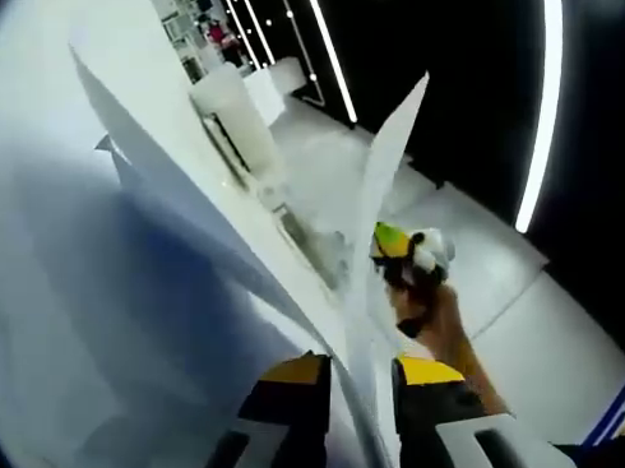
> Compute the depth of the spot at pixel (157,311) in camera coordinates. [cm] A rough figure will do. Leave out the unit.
12
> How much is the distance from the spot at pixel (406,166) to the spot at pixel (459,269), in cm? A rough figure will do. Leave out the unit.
187
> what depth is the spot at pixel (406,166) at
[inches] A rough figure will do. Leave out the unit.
145
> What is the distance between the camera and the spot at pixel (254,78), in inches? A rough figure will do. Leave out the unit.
35
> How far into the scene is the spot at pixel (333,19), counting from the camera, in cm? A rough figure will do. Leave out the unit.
322
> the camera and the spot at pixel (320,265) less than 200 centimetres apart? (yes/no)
no
